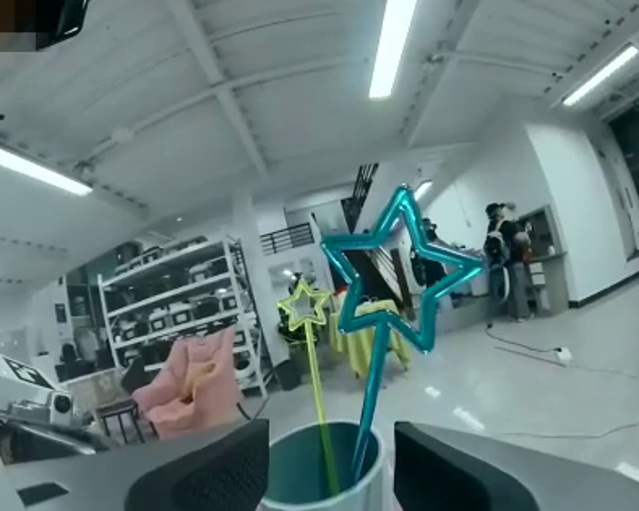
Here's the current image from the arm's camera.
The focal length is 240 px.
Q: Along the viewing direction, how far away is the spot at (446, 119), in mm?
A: 2868
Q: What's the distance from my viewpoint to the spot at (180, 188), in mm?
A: 3169
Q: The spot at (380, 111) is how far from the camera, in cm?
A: 268.8
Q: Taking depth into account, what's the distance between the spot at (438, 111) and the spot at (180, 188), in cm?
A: 343.4
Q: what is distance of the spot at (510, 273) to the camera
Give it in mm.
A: 2344
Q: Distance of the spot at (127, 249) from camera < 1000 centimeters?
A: Yes.
